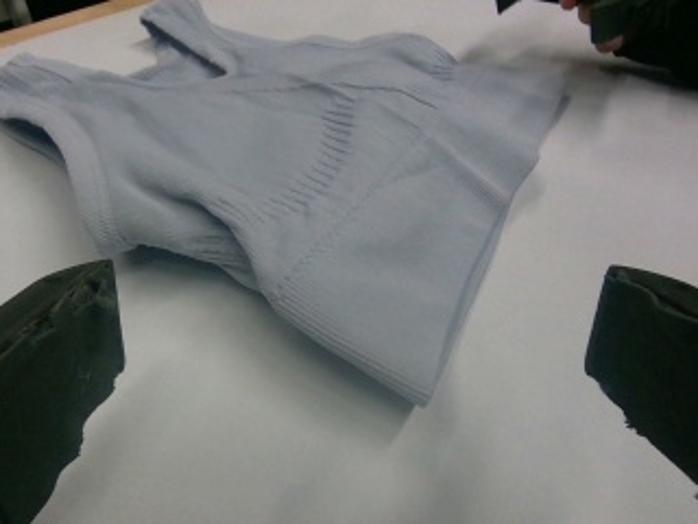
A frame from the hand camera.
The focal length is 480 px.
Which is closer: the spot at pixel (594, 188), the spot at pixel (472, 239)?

the spot at pixel (472, 239)

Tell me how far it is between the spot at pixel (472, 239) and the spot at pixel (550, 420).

around 8.9cm

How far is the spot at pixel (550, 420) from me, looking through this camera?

around 16.4cm

